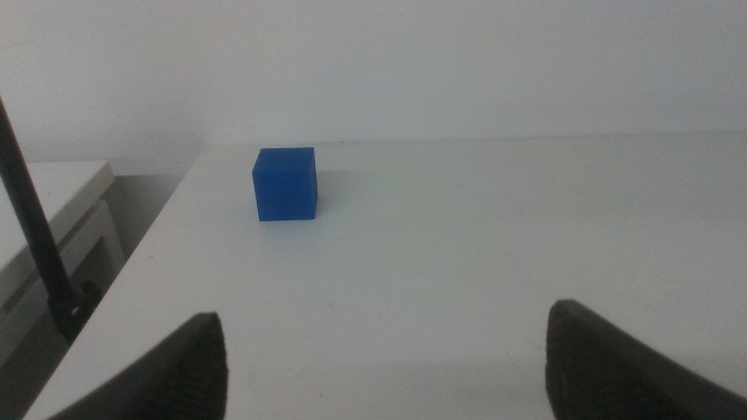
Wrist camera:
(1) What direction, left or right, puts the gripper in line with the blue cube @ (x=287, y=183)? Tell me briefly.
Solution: The blue cube @ (x=287, y=183) lies to the gripper's left.
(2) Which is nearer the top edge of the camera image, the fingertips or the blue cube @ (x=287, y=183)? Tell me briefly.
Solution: The blue cube @ (x=287, y=183) is nearer the top of the camera image than the fingertips.
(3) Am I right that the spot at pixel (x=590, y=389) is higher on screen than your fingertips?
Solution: No.
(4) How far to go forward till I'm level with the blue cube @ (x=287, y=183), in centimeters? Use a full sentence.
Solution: Ignoring sideways offset, the blue cube @ (x=287, y=183) is ahead of the fingertips along the tool axis by 34.9 centimeters.
